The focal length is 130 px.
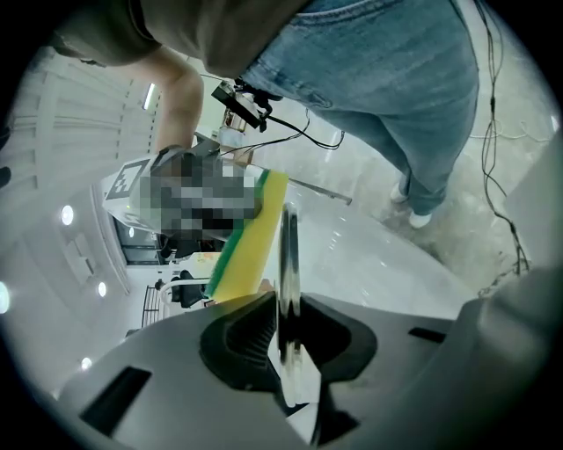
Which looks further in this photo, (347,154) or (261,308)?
(347,154)

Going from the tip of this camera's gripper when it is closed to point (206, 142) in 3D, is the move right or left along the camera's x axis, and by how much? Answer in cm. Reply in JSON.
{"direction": "left", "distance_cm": 11.6}

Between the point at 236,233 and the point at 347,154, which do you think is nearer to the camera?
the point at 236,233

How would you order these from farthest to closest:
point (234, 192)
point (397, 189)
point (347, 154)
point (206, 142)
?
point (347, 154) → point (397, 189) → point (206, 142) → point (234, 192)

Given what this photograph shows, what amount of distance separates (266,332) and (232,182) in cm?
12.3

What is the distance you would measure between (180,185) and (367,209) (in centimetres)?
99.3

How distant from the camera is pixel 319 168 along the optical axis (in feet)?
3.696

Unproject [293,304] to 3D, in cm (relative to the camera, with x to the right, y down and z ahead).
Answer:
(0.9, 6.2, 9.1)

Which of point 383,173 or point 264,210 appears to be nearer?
point 264,210

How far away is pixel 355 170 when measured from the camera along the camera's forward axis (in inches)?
34.24

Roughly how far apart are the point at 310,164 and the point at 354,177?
478 millimetres

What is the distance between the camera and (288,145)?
1461 millimetres

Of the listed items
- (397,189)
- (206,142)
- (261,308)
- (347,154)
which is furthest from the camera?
(347,154)

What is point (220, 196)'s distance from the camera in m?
0.101

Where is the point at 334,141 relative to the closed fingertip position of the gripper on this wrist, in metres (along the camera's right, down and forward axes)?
(0.449, -0.765, 0.877)

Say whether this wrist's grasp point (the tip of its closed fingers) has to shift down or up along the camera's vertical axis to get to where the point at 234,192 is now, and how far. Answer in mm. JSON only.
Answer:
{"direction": "up", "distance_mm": 79}

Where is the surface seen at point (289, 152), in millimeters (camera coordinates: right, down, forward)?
(95, -835, 1440)

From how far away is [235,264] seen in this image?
3.53 inches

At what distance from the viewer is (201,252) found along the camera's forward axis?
480mm

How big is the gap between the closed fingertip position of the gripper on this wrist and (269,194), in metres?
0.086

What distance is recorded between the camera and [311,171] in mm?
1202

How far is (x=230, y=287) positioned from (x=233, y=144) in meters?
3.163

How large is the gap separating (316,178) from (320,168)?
104mm

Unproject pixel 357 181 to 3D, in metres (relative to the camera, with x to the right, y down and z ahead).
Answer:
(0.554, -0.307, 0.865)

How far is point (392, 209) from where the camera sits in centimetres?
68.0

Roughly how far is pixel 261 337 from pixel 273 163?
1870mm

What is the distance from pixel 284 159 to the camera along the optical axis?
151.6 cm
